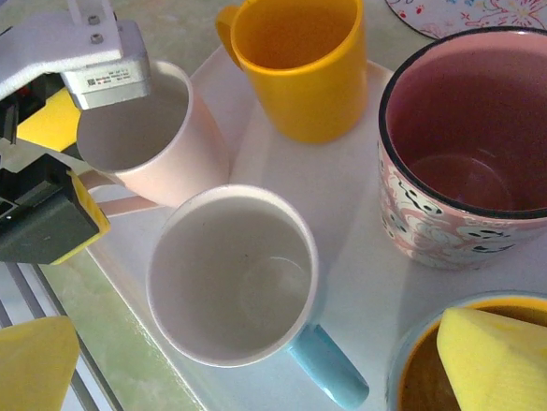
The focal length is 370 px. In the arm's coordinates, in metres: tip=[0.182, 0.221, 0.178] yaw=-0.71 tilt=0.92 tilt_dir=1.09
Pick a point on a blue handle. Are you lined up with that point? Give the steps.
Blue handle: pixel (330, 368)
Going straight down, the gripper lands at: (306, 342)
Error right in the image: about 0.008 m
Error up in the image: about -0.011 m
Image right, in the arm's axes = (cos(yaw), sin(yaw)) = (cos(-0.71), sin(-0.71)) = (0.758, -0.652)
Image up, in the arm's axes = (-sin(yaw), cos(yaw)) = (0.652, 0.758)
Move = error right * image right + error up * image up = 0.008 * (0.758, -0.652) + (-0.011) * (0.652, 0.758) = (-0.001, -0.014) m
Goal = tip + move = (0.182, 0.221) + (-0.001, -0.014) = (0.181, 0.207) m
Length of the move = sqrt((-0.001)^2 + (-0.014)^2) = 0.014 m
Lined up (within 0.02 m)? 0.014 < 0.02, so yes
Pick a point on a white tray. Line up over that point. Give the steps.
White tray: pixel (257, 154)
Going straight down, the gripper lands at: (306, 342)
Error right in the image: about -0.045 m
Error up in the image: about 0.150 m
Image right, in the arm's axes = (cos(yaw), sin(yaw)) = (cos(-0.71), sin(-0.71)) = (0.758, -0.652)
Image up, in the arm's axes = (-sin(yaw), cos(yaw)) = (0.652, 0.758)
Move = error right * image right + error up * image up = -0.045 * (0.758, -0.652) + 0.150 * (0.652, 0.758) = (0.064, 0.143) m
Goal = tip + move = (0.182, 0.221) + (0.064, 0.143) = (0.246, 0.364) m
Length of the move = sqrt(0.064^2 + 0.143^2) = 0.157 m
Lined up already (within 0.02 m)? 0.157 >= 0.02, so no
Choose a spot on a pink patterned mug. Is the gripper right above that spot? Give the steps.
Pink patterned mug: pixel (463, 158)
Going straight down, the gripper lands at: (306, 342)
Error right in the image: about 0.101 m
Error up in the image: about 0.113 m
Image right, in the arm's axes = (cos(yaw), sin(yaw)) = (cos(-0.71), sin(-0.71)) = (0.758, -0.652)
Image up, in the arm's axes = (-sin(yaw), cos(yaw)) = (0.652, 0.758)
Move = error right * image right + error up * image up = 0.101 * (0.758, -0.652) + 0.113 * (0.652, 0.758) = (0.150, 0.020) m
Goal = tip + move = (0.182, 0.221) + (0.150, 0.020) = (0.332, 0.241) m
Length of the move = sqrt(0.150^2 + 0.020^2) = 0.151 m
Lined up (within 0.02 m)? 0.151 >= 0.02, so no
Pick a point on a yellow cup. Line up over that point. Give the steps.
Yellow cup: pixel (298, 51)
Going straight down, the gripper lands at: (306, 342)
Error right in the image: about 0.003 m
Error up in the image: about 0.216 m
Image right, in the arm's axes = (cos(yaw), sin(yaw)) = (cos(-0.71), sin(-0.71)) = (0.758, -0.652)
Image up, in the arm's axes = (-sin(yaw), cos(yaw)) = (0.652, 0.758)
Move = error right * image right + error up * image up = 0.003 * (0.758, -0.652) + 0.216 * (0.652, 0.758) = (0.143, 0.162) m
Goal = tip + move = (0.182, 0.221) + (0.143, 0.162) = (0.325, 0.383) m
Length of the move = sqrt(0.143^2 + 0.162^2) = 0.216 m
Lined up already (within 0.02 m)? 0.216 >= 0.02, so no
